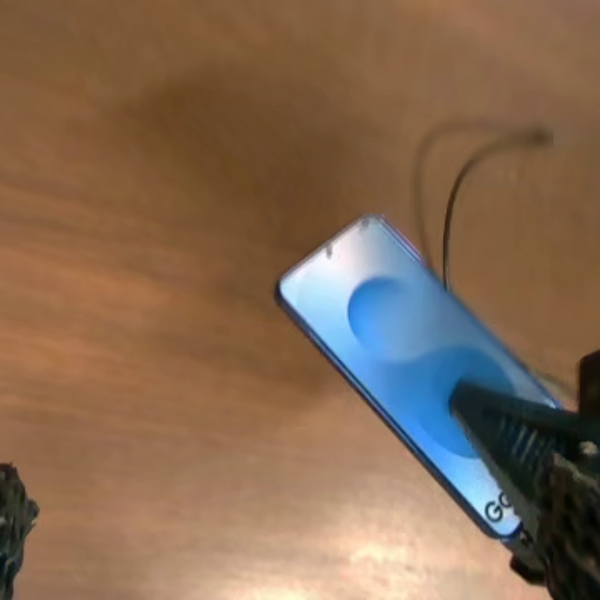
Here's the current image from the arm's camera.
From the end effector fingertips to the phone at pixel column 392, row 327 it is 17.9 cm.
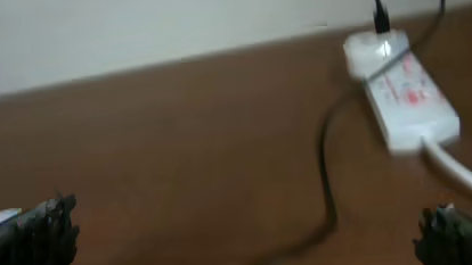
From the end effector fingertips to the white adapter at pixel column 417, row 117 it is 28.5 cm.
